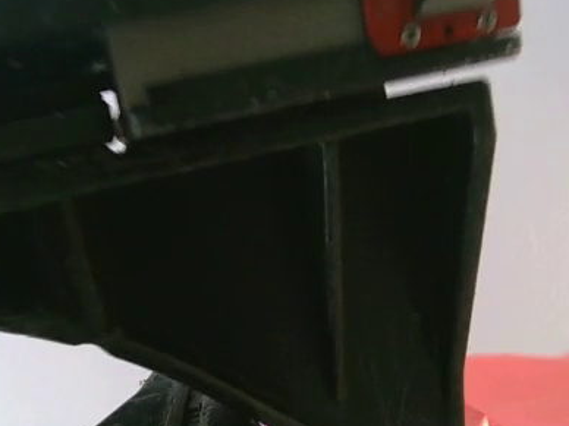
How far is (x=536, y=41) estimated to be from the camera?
1.987 ft

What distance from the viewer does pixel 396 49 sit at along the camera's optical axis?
0.070 meters

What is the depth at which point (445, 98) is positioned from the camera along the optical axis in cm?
8.1

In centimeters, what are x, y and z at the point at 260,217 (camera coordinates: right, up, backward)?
(-0.4, -0.1, -8.7)

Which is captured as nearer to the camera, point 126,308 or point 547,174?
point 126,308

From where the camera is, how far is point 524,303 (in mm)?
587

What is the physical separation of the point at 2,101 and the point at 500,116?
59.7cm

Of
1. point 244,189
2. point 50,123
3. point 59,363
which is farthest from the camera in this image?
point 59,363

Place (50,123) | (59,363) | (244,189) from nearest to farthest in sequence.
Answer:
(50,123)
(244,189)
(59,363)

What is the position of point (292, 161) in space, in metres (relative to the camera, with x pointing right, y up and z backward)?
(0.001, 0.008, -0.087)

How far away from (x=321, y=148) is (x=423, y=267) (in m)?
0.032

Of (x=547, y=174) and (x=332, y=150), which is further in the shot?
(x=547, y=174)

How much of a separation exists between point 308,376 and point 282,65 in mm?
54

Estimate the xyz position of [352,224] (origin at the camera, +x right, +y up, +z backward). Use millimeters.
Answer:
(11, -2, -92)

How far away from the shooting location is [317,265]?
0.092 meters

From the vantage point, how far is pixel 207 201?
0.274 ft

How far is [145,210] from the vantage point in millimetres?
81

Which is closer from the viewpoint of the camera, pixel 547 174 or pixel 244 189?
pixel 244 189

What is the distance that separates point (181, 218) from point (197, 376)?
0.082ft

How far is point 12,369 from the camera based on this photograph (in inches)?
22.37

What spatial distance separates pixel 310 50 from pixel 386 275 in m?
0.044

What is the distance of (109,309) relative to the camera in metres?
0.077
